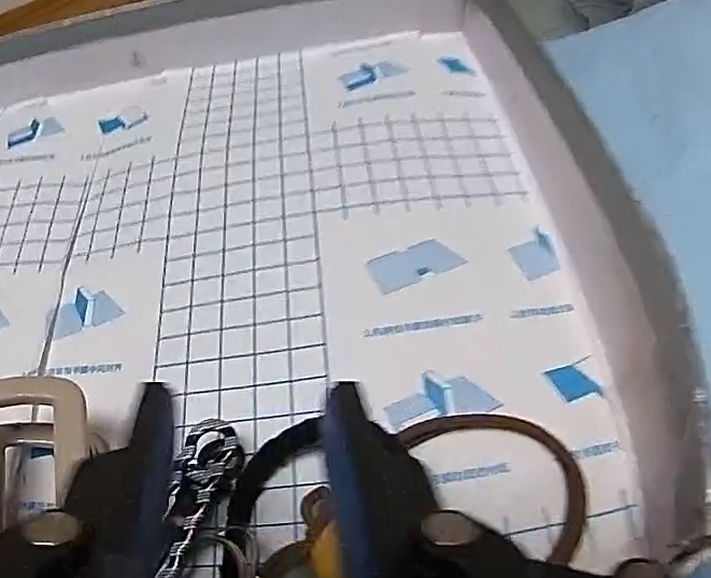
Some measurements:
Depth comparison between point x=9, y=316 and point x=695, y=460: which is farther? point x=9, y=316
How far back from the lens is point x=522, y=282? approximately 188 mm
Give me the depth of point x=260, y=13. approximately 271 mm
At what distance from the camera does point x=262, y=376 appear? approximately 175 mm
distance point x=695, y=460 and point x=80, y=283 approximately 183 mm
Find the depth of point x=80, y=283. approximately 203 mm
